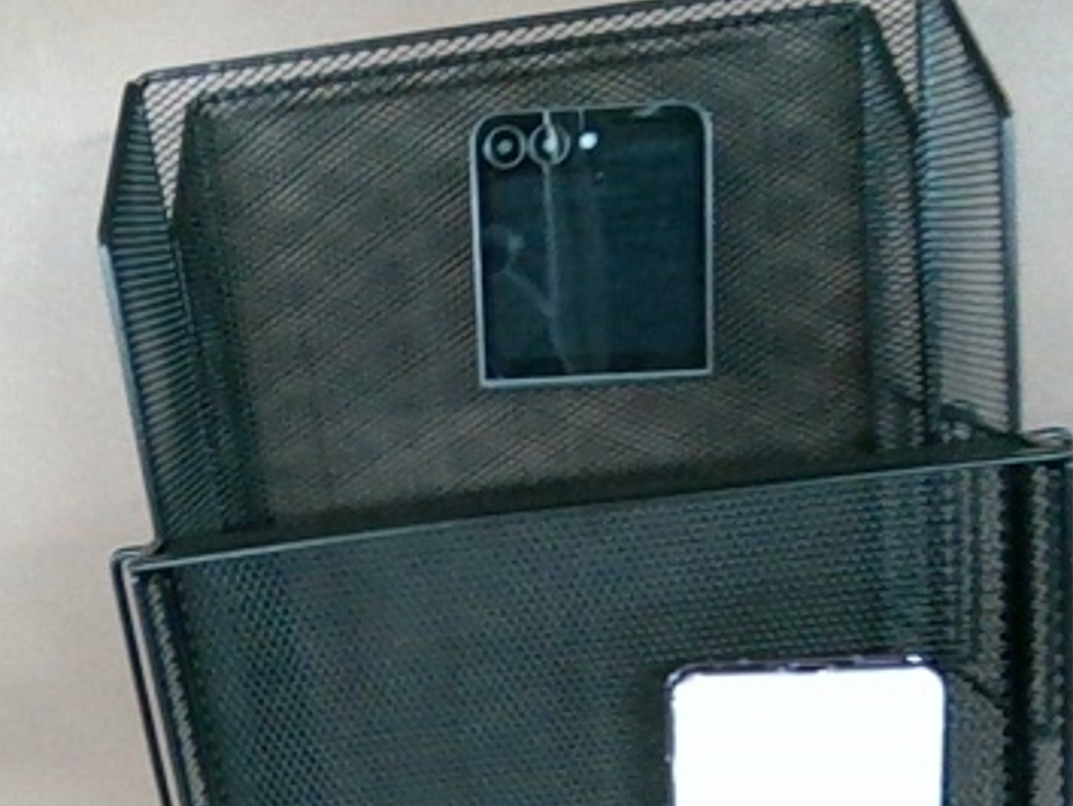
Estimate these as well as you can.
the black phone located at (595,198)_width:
0.07 metres.
